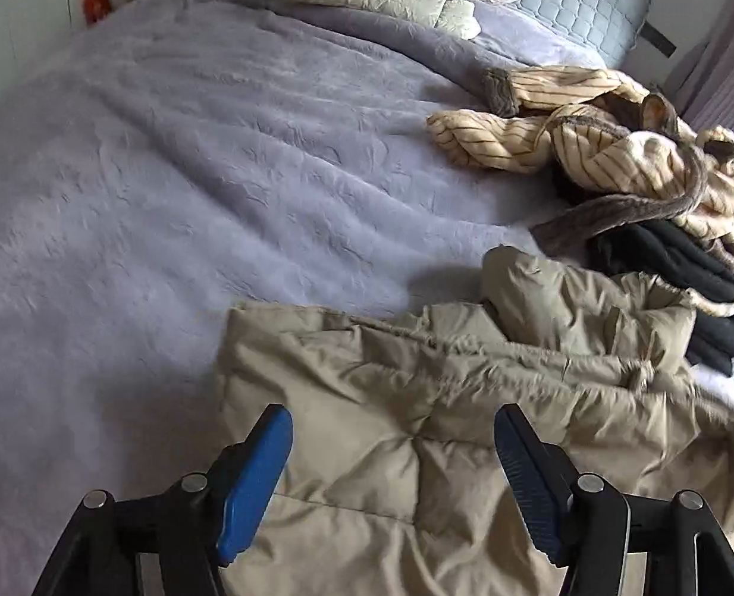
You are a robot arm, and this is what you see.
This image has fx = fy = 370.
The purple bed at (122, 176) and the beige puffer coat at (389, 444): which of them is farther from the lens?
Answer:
the purple bed
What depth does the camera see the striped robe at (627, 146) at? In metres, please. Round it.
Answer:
around 0.32 metres
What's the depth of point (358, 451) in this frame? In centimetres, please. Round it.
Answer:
around 20 centimetres
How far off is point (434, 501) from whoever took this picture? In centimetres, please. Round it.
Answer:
around 19 centimetres
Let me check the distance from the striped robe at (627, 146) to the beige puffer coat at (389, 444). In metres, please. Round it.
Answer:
around 0.41 metres
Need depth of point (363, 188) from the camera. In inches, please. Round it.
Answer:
around 15 inches
